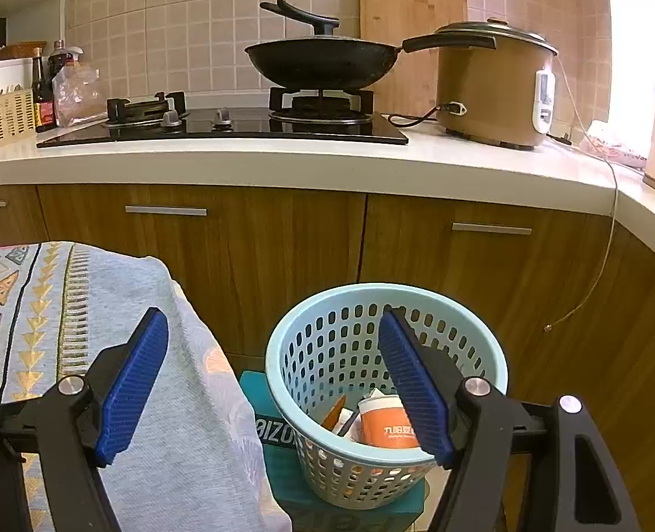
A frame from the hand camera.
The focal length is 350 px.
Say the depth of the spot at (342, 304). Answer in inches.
18.6

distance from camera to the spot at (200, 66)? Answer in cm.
86.8

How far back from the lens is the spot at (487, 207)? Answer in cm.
47.5

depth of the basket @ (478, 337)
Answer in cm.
40.4

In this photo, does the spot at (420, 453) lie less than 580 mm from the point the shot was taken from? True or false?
true

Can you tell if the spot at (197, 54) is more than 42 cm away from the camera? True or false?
true

